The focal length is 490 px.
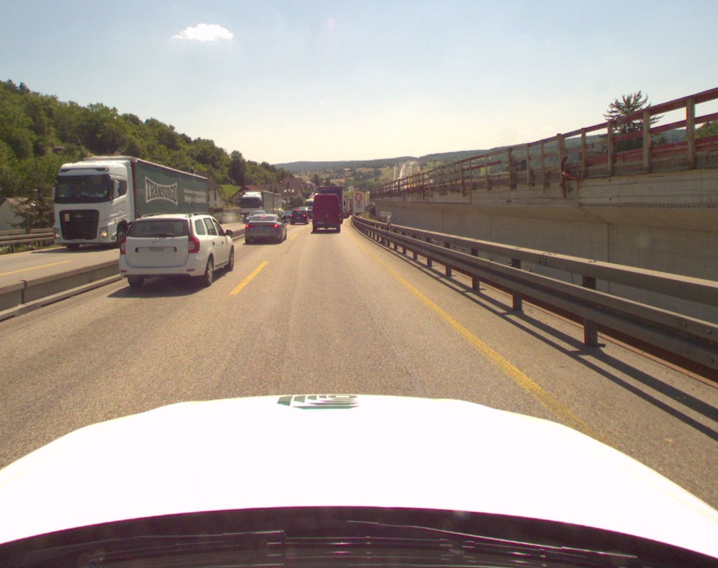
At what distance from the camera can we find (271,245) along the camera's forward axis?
2154cm

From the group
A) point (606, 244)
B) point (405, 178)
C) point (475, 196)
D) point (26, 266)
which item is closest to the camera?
point (26, 266)

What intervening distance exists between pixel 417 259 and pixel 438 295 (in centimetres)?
675

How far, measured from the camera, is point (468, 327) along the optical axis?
6.64 metres

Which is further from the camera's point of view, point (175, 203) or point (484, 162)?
point (175, 203)

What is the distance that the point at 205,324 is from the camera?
6693 millimetres

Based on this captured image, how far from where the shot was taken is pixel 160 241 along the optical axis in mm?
8605

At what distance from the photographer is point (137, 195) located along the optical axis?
2212cm

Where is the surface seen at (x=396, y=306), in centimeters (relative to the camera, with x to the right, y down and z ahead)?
(55, 32, 802)

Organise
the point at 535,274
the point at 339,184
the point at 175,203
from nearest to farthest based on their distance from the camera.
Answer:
1. the point at 535,274
2. the point at 175,203
3. the point at 339,184

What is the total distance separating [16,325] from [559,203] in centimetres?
1553

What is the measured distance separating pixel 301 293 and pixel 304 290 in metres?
0.44

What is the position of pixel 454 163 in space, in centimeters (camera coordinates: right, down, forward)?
(515, -660, 2689)

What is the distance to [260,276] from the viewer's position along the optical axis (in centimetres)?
1153

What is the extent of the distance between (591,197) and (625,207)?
1.49m

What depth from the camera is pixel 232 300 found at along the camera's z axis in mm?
8465

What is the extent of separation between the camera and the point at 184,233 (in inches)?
343

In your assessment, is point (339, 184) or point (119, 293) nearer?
point (119, 293)

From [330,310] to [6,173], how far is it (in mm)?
88225

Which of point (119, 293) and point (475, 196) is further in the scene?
point (475, 196)

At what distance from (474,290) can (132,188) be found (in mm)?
17958

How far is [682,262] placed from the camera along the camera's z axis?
13160 mm

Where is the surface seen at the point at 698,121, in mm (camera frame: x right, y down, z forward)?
(7104, -3435, 10709)
